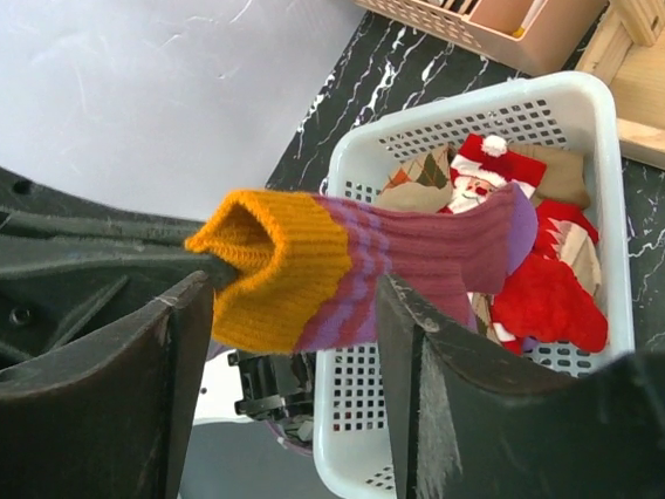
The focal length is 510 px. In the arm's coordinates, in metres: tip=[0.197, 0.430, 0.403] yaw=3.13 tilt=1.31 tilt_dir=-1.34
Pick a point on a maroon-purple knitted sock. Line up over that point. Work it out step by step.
Maroon-purple knitted sock: pixel (430, 247)
Spot straight below the gripper: (612, 358)
Gap right in the image ≈ 0.002 m
Gap up in the image ≈ 0.029 m
Image right, in the arm's axes = (cos(yaw), sin(yaw)) = (cos(3.13), sin(3.13)) = (-1.000, 0.012)
Image up, in the arm's axes = (-sin(yaw), cos(yaw)) = (-0.012, -1.000)
Move = gap right × image right + gap up × image up = 0.002 × (-1.000, 0.012) + 0.029 × (-0.012, -1.000) = (-0.002, -0.029) m
Target = tip + move = (0.197, 0.430) + (-0.002, -0.029) = (0.195, 0.401) m
Distance to move = √((-0.002)² + (-0.029)²) = 0.029 m
Lined up before moving (within 0.02 m)? 0.029 ≥ 0.02, so no
